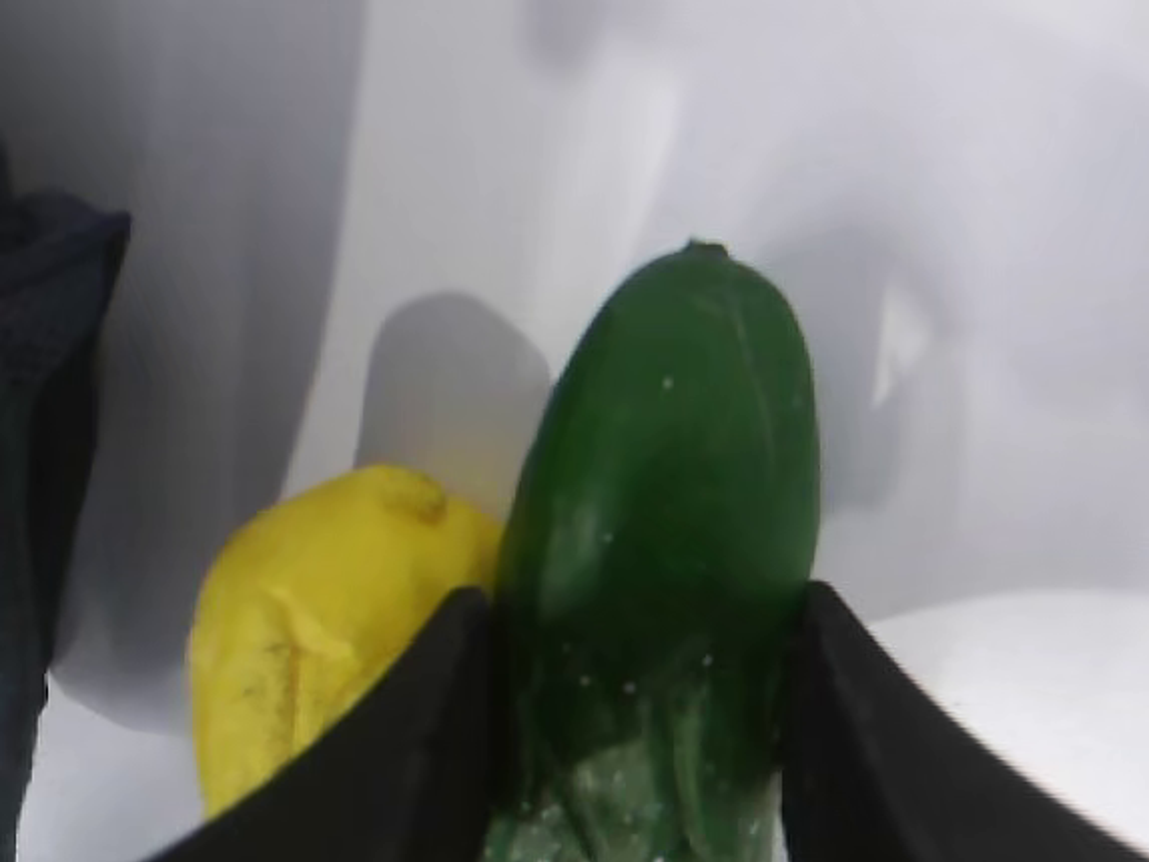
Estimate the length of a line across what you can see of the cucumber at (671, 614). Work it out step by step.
Actual size ≈ 3.3 cm
Edges: (496, 589), (790, 631)
Size in the image = √((790 - 496)² + (631 - 589)²) = 297 px
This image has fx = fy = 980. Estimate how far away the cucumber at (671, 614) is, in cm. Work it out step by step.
Depth = focal length × actual size / size in the image = 980 × 3.3 / 297 = 10.9 cm
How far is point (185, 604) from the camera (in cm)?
21.1
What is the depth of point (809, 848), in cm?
10.0
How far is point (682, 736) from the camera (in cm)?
10.4
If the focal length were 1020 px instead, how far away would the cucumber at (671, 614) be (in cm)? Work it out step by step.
Depth = focal length × actual size / size in the image = 1020 × 3.3 / 297 = 11.3 cm
